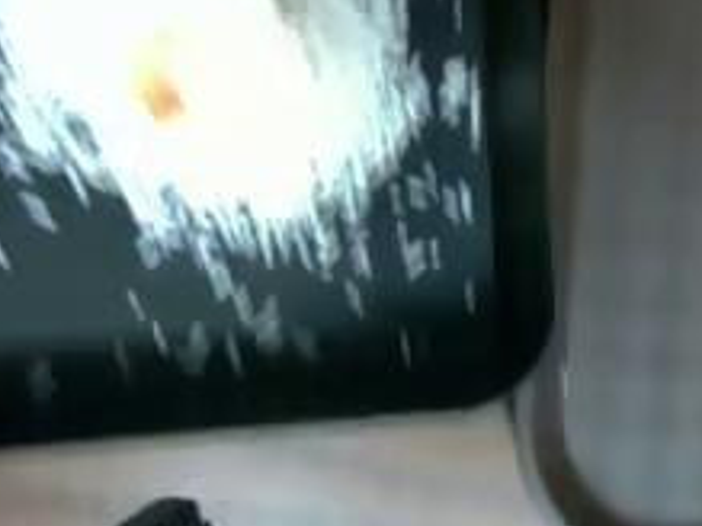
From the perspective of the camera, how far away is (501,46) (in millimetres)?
279

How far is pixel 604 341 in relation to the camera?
0.942 ft

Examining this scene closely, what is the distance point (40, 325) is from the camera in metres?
0.29

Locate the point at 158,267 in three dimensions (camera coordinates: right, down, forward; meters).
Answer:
(-0.048, 0.001, 0.288)

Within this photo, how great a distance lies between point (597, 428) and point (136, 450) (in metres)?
0.12

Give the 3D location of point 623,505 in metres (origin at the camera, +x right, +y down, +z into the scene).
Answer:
(0.077, 0.068, 0.289)

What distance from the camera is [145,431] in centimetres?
28.4

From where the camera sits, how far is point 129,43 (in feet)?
0.91

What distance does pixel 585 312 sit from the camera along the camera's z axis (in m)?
0.29

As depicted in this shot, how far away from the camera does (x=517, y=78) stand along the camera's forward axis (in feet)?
0.89

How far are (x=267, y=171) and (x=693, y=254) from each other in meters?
0.12

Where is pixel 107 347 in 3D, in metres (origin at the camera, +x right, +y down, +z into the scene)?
(-0.060, 0.021, 0.289)

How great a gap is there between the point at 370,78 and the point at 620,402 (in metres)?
0.11

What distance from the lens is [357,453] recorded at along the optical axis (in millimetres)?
293

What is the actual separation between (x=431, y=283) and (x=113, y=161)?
0.09m

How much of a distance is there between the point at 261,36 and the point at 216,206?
0.05 metres

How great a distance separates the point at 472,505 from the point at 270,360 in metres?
0.07

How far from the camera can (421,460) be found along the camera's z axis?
0.962 ft
